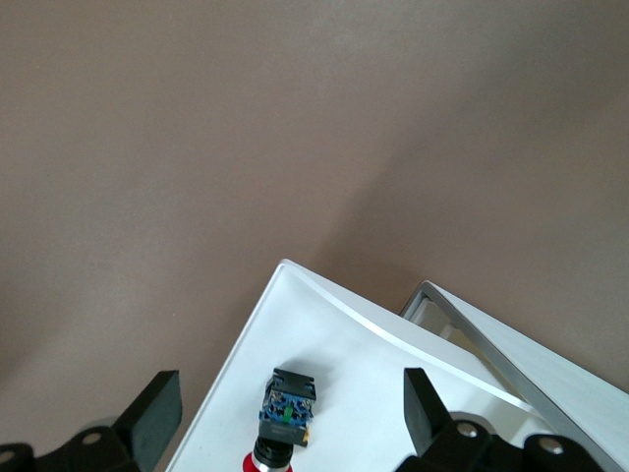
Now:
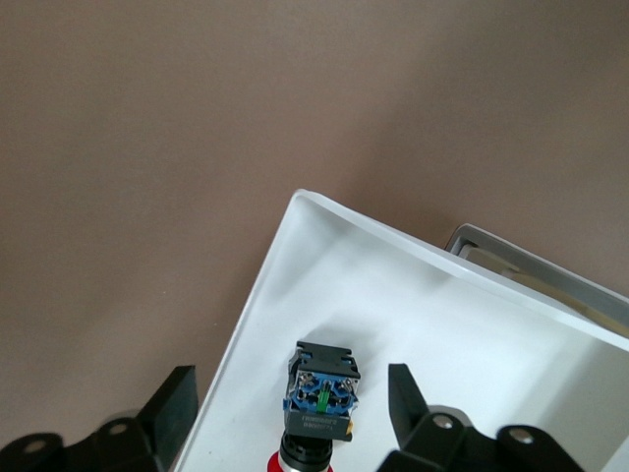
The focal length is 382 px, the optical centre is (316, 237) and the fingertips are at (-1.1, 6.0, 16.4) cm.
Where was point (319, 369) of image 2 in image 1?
[287, 391]
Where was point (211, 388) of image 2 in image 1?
[207, 398]
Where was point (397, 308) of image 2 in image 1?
[351, 350]
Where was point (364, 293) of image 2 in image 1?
[327, 337]
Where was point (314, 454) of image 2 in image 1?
[277, 454]
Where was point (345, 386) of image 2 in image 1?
[304, 405]
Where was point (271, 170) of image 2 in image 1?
[270, 225]
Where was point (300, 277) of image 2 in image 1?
[280, 322]
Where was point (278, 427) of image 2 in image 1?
[254, 431]
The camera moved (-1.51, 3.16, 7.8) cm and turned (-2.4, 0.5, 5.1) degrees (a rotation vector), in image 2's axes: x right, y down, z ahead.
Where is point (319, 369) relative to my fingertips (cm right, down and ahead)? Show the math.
Same point in image 1: (287, 391)
Lens distortion: small
Without the rotation = (287, 391) rotated by (2.4, -0.5, -5.1) degrees = (297, 375)
Disparity in x = 297 - 319 = -22 px
Pixels from centre = 297 - 316 = -19 px
Depth = (focal length * move right - pixels from centre * move ahead) / disparity = (382 * (-1.51) - (-19) * 7.8) / (-22) = (-576.82 - (-148.2)) / (-22) = -428.62 / (-22) = 19.5 cm
Right of the camera = (x - centre x) * depth / focal length = (319 - 316) * 19.5 / 382 = 0.2 cm
Down from the camera = (y - centre y) * depth / focal length = (369 - 237) * 19.5 / 382 = 6.7 cm
From the fingertips = (right, down, depth) - fingertips = (0.2, 6.7, 19.5) - (-1.1, 6.0, 16.4) = (1.3, 0.7, 3.1) cm
Would the fingertips close on that exact spot? no
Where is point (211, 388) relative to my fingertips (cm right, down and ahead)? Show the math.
Same point in image 1: (207, 398)
Lens distortion: small
Without the rotation = (207, 398) rotated by (2.4, -0.5, -5.1) degrees = (219, 389)
Disparity in x = 219 - 211 = 8 px, too small to triangulate
Depth by eye: about 21.8 cm
Right of the camera = (x - centre x) * depth / focal length = (211 - 316) * 21.8 / 382 = -6.0 cm
Down from the camera = (y - centre y) * depth / focal length = (388 - 237) * 21.8 / 382 = 8.6 cm
From the fingertips = (right, down, depth) - fingertips = (-6.0, 8.6, 21.8) - (-1.1, 6.0, 16.4) = (-4.9, 2.6, 5.4) cm
Would the fingertips close on that exact spot? no
